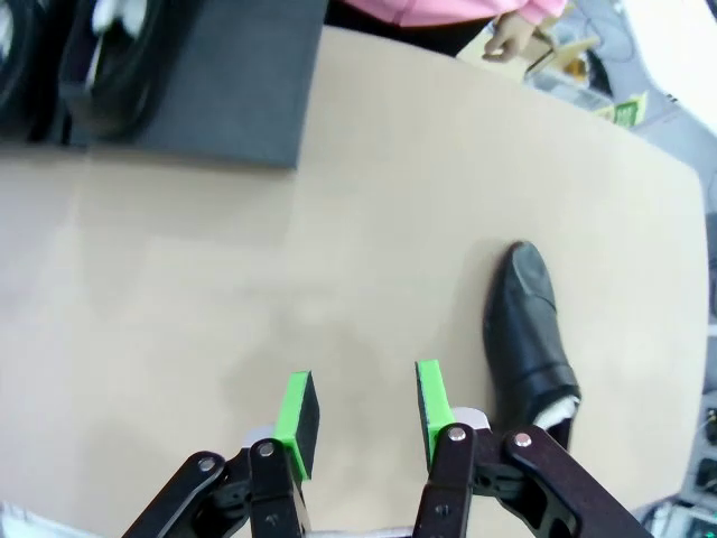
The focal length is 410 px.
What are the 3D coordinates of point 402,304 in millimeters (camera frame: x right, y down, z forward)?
(40, 28, 403)

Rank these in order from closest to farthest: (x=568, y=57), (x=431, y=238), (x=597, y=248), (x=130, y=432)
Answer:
(x=130, y=432) < (x=431, y=238) < (x=597, y=248) < (x=568, y=57)

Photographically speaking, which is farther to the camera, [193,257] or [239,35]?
[193,257]

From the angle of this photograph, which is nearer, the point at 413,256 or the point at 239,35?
the point at 239,35

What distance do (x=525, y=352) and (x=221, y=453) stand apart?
30.6 centimetres

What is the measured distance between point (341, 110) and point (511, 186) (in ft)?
0.702

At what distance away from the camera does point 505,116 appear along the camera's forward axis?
45.9cm

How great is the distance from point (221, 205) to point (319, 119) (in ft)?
0.444

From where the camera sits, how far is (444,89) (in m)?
0.442

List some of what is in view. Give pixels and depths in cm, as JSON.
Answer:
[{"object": "matte-black stand", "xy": [212, 80], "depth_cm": 30.3}, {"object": "shoe", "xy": [527, 336], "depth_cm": 37.2}]

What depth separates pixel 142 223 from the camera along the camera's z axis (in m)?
0.348

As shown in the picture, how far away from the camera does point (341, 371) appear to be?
38.1 cm

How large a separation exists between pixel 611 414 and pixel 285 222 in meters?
0.484

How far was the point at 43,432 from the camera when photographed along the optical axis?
0.297 meters

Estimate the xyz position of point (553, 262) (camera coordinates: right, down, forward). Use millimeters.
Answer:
(230, -16, 455)

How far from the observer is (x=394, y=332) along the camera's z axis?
1.305 feet

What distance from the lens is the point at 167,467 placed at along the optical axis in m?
0.329

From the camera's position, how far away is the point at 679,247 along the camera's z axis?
531mm
